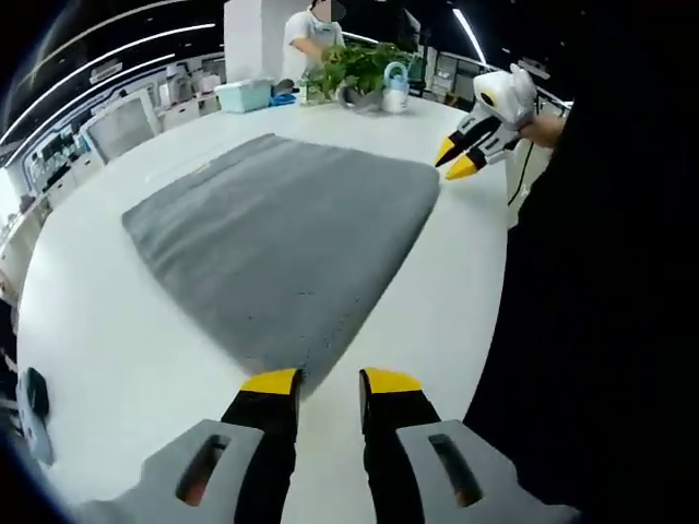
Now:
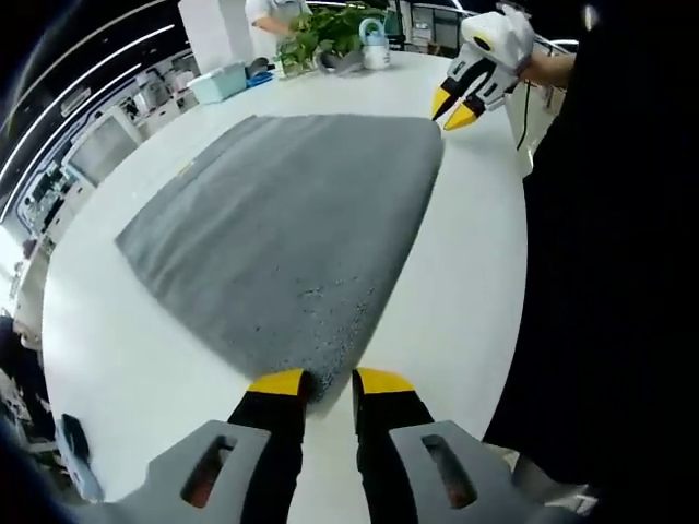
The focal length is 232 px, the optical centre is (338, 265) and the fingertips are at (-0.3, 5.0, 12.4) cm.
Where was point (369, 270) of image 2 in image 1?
[358, 283]
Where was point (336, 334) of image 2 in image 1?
[322, 332]
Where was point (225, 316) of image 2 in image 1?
[221, 303]
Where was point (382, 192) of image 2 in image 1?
[379, 223]
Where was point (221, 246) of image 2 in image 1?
[225, 243]
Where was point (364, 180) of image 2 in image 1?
[364, 211]
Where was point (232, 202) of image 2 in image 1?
[240, 208]
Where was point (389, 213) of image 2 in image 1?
[382, 241]
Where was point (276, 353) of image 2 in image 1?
[266, 341]
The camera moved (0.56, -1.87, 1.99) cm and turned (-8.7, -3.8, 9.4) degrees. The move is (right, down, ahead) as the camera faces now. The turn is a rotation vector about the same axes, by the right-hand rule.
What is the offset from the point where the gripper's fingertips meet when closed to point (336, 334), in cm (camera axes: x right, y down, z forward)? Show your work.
Match in image 1: (322, 332)
Lens distortion: small
Corrected for the turn = (322, 332) rotated by (8.7, 3.8, -9.4) degrees = (346, 296)
Shift in y = 296 - 334 = -38 px
Pixels from centre = 296 - 265 = 31 px
Depth = (focal length * move down - pixels from centre * move ahead) / shift = (232 * (-1.87) - 31 * 1.99) / (-38) = (-433.84 - 61.69) / (-38) = -495.53 / (-38) = 13.0 cm
Right of the camera ~ -0.1 cm
Down from the camera ~ 4.1 cm
From the fingertips = (right, down, depth) - fingertips = (-0.1, 4.1, 13.0) - (-0.3, 5.0, 12.4) = (0.2, -0.9, 0.6) cm
Between the fingers? maybe
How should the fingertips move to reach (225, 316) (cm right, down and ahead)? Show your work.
Match in image 1: (221, 303)
Lens distortion: small
Corrected for the turn = (221, 303) rotated by (8.7, 3.8, -9.4) degrees = (246, 283)
Shift in y = 283 - 316 = -33 px
Pixels from centre = 283 - 265 = 18 px
Depth = (focal length * move down - pixels from centre * move ahead) / shift = (232 * (-1.87) - 18 * 1.99) / (-33) = (-433.84 - 35.82) / (-33) = -469.66 / (-33) = 14.2 cm
Right of the camera ~ -7.7 cm
Down from the camera ~ 3.5 cm
From the fingertips = (right, down, depth) - fingertips = (-7.7, 3.5, 14.2) - (-0.3, 5.0, 12.4) = (-7.4, -1.5, 1.8) cm
Between the fingers? no
